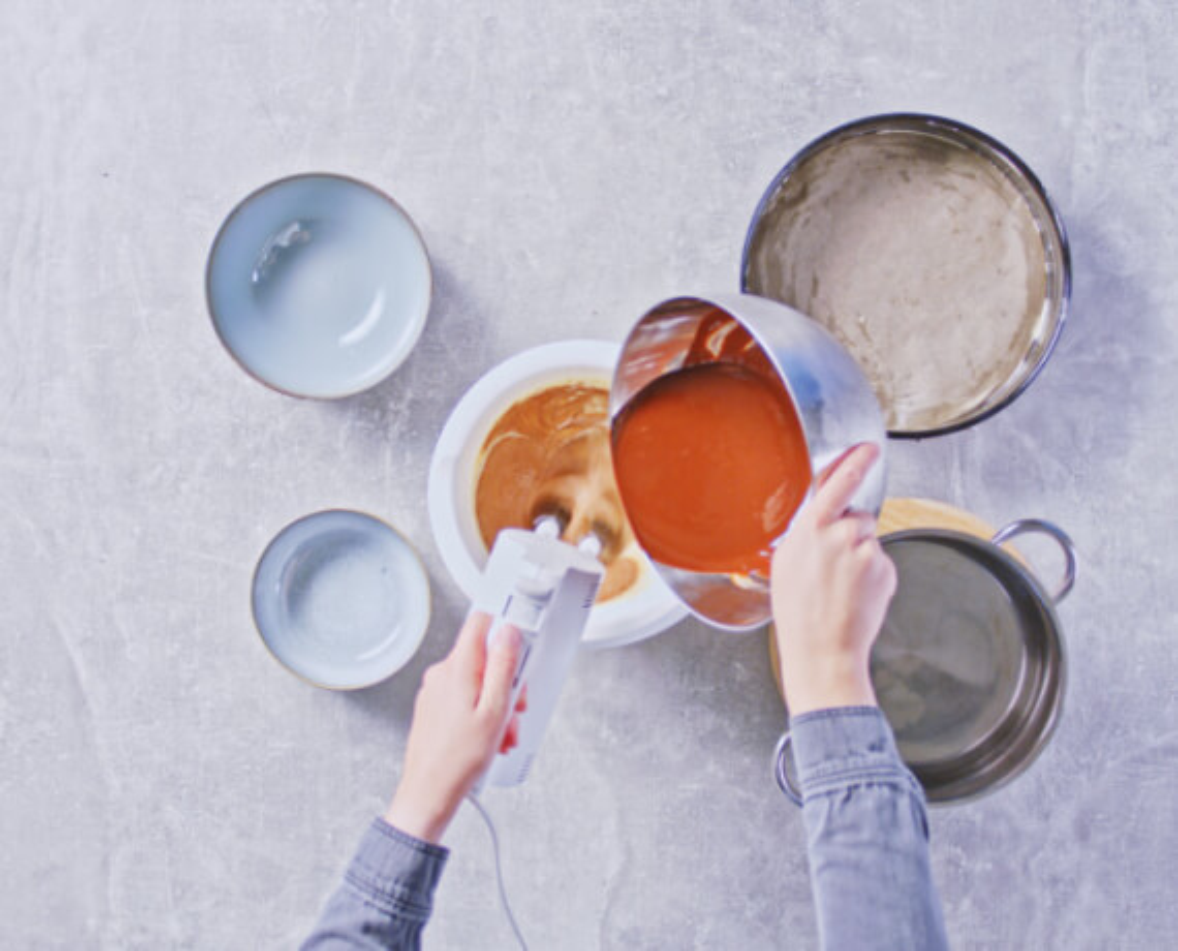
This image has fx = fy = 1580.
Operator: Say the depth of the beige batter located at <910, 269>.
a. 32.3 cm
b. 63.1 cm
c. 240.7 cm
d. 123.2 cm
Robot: d.
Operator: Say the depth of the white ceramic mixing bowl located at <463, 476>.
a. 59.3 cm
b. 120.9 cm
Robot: b.
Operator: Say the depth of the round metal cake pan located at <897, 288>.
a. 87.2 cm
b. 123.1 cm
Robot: b.
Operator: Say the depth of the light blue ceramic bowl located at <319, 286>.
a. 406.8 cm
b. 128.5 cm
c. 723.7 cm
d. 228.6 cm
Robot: b.
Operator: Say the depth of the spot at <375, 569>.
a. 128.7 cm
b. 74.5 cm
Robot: a.
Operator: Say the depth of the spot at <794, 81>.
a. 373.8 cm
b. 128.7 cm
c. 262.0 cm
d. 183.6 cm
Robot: b.
